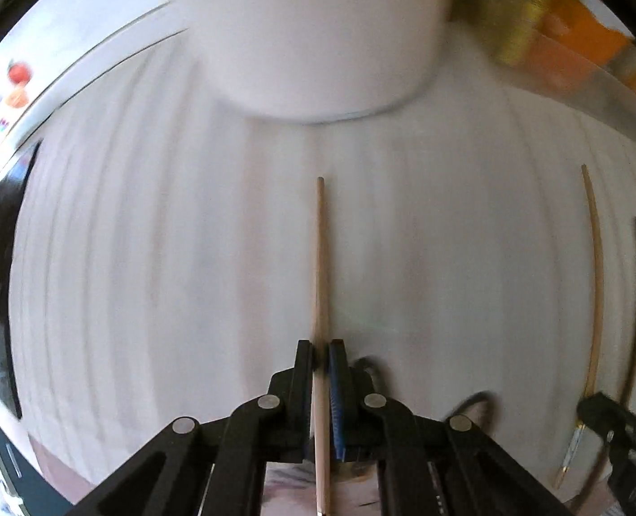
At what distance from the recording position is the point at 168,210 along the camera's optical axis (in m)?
0.15

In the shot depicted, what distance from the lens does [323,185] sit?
0.14 meters

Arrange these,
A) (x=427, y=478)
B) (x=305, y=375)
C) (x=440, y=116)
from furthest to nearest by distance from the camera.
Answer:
1. (x=440, y=116)
2. (x=305, y=375)
3. (x=427, y=478)

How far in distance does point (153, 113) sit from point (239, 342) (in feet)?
0.63

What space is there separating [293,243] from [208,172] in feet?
0.24

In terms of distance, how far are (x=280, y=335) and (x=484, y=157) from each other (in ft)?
0.50

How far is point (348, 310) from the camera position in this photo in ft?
0.42

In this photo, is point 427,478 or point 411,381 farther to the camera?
point 411,381

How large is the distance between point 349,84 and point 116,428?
282mm

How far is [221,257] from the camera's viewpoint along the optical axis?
5.54 inches

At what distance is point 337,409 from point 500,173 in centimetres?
15.0

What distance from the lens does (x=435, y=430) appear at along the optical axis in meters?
0.06

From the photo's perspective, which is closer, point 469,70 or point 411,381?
point 411,381

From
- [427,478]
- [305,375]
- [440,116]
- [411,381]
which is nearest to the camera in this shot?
[427,478]

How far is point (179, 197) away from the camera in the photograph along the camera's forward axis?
15.2 cm

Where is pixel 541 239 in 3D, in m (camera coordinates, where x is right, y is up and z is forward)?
(0.129, 0.014, 0.119)

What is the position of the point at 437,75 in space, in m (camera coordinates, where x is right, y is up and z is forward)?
(0.081, 0.128, 0.145)

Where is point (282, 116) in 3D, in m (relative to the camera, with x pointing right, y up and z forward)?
(-0.021, 0.085, 0.148)

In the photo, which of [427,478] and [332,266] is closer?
[427,478]

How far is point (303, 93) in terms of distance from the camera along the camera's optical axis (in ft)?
0.45

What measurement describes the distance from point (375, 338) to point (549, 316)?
0.10m

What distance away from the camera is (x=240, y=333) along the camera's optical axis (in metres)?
0.13

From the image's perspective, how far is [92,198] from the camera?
168mm
